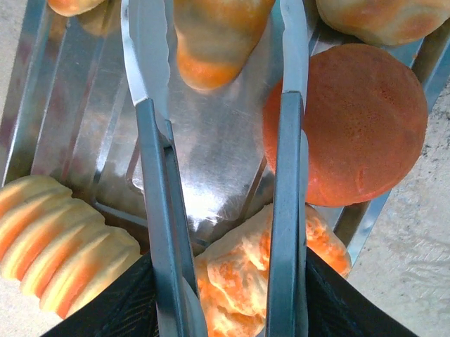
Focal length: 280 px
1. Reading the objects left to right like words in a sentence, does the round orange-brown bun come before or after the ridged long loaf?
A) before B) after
B)
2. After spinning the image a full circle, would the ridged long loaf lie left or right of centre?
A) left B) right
A)
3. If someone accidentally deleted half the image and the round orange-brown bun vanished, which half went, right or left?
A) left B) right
B)
